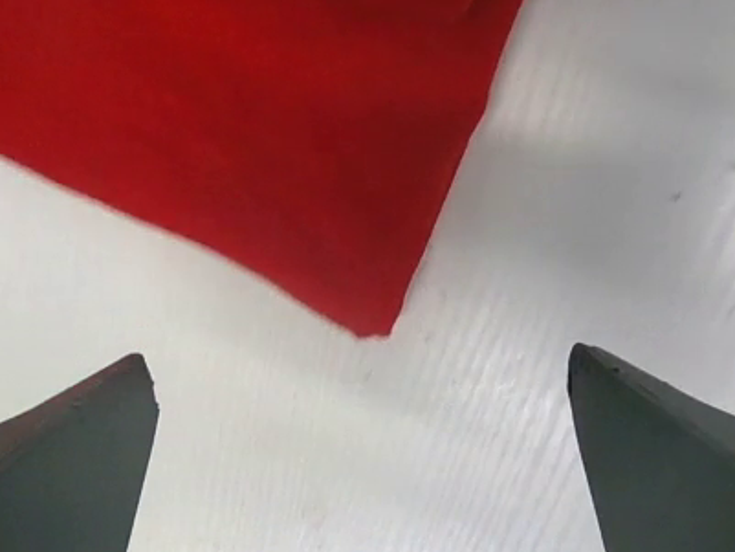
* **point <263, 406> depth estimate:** 25.8 cm.
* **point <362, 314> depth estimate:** 23.0 cm.
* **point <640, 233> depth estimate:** 20.4 cm.
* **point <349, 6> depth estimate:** 21.2 cm.
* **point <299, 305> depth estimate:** 24.4 cm.
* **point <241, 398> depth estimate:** 26.1 cm.
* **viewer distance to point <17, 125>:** 26.2 cm.
